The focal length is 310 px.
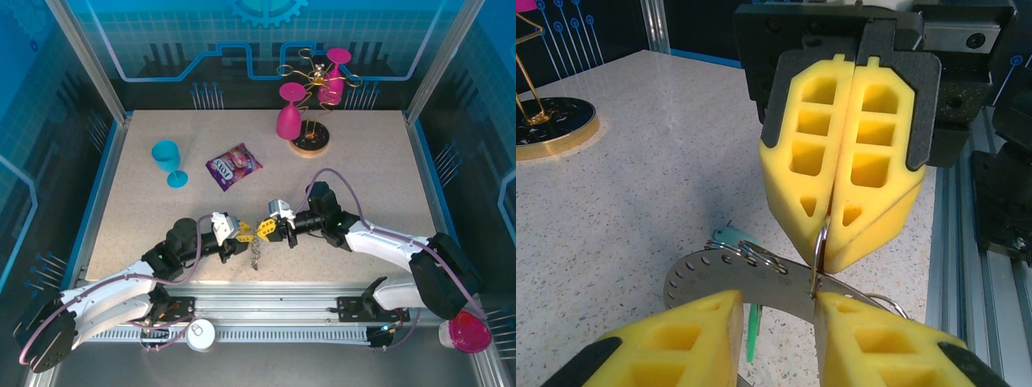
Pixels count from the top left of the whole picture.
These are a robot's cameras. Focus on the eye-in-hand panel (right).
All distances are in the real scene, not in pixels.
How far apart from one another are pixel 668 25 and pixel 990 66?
85.2 cm

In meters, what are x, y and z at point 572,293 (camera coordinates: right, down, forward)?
(-0.172, 0.086, 0.265)

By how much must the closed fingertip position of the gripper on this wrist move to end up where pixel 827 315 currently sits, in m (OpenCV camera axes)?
(0.012, -0.005, -0.017)

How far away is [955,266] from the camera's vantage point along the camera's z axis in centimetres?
31.2

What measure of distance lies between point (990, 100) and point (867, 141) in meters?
0.649

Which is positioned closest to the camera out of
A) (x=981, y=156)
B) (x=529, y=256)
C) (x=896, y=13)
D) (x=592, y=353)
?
(x=592, y=353)

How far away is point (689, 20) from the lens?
0.765 m

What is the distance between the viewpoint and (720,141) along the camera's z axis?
1.525 ft

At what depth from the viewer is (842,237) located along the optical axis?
0.283 feet

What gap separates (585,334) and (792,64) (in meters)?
0.253

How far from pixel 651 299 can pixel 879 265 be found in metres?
0.210

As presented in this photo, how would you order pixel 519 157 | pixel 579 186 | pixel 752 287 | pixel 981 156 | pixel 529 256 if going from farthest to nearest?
pixel 981 156 → pixel 519 157 → pixel 579 186 → pixel 529 256 → pixel 752 287

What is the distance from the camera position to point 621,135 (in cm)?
46.6

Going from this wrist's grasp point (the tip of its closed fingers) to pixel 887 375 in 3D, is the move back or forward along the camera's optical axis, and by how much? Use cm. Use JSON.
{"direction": "back", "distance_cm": 3.4}

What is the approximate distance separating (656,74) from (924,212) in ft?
1.925

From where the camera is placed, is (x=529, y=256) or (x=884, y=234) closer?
(x=884, y=234)

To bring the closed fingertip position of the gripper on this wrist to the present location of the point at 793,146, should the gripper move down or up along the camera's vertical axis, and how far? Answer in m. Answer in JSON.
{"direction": "up", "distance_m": 0.049}

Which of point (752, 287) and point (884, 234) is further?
point (752, 287)

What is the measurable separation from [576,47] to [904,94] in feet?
2.480

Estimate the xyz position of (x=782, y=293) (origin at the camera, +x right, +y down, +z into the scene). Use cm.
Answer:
(0.4, 4.3, 13.3)

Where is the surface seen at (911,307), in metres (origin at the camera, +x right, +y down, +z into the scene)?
(0.119, 0.099, 0.269)

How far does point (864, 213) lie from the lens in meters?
0.087

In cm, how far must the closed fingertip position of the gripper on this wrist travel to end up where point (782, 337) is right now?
17.1

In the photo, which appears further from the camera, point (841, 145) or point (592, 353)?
point (841, 145)

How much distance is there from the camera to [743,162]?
0.425m

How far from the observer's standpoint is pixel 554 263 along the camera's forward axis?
28.8 centimetres

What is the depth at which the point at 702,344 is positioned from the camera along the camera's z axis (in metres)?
0.063
